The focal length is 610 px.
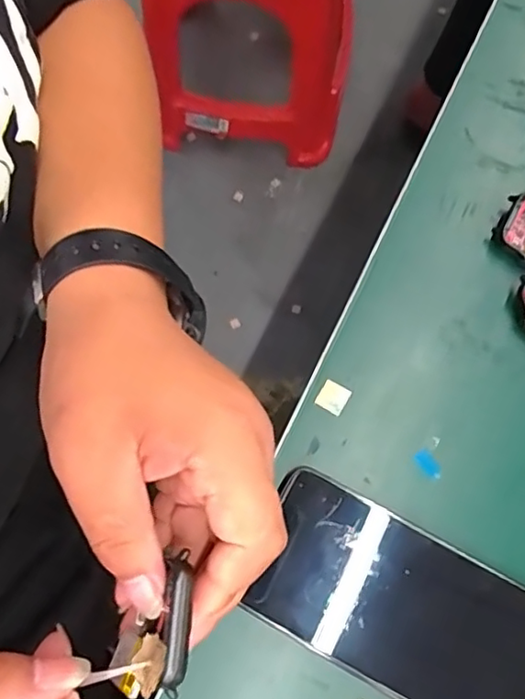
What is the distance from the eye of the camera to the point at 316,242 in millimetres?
1185

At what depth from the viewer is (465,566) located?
0.976ft

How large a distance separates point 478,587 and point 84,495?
0.661ft

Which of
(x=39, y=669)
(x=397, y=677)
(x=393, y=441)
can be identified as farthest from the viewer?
(x=393, y=441)

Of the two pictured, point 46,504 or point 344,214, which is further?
point 344,214

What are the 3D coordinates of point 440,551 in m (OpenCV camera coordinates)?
(0.090, 0.103, 0.300)

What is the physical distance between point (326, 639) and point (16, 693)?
0.486 feet

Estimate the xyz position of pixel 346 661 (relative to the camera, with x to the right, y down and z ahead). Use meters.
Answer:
(0.041, 0.153, 0.286)

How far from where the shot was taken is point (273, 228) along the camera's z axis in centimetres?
118.8

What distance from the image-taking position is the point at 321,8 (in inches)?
36.13

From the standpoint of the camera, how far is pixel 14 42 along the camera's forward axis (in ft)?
0.861

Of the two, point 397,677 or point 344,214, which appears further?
point 344,214

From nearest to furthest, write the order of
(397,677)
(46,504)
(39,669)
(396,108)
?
(39,669) → (397,677) → (46,504) → (396,108)

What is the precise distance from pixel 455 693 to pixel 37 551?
0.861 feet

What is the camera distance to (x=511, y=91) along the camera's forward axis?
0.382 meters

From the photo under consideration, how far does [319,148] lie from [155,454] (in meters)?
1.045

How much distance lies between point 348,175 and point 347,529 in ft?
3.245

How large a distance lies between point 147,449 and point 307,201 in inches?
40.66

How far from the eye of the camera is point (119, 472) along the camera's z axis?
211mm

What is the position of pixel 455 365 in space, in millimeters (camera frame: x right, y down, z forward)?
(108, 9, 336)

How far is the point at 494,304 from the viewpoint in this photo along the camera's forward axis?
1.132 ft

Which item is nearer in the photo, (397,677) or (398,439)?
(397,677)

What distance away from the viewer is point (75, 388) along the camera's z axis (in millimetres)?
214
